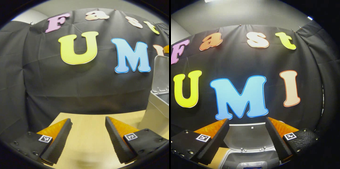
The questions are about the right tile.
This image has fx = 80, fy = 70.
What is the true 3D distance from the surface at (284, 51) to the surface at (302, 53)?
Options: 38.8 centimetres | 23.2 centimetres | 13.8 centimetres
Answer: 23.2 centimetres
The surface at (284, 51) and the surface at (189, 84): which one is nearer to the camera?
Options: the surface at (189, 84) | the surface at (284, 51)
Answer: the surface at (189, 84)
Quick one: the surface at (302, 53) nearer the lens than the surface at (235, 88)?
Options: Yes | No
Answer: No
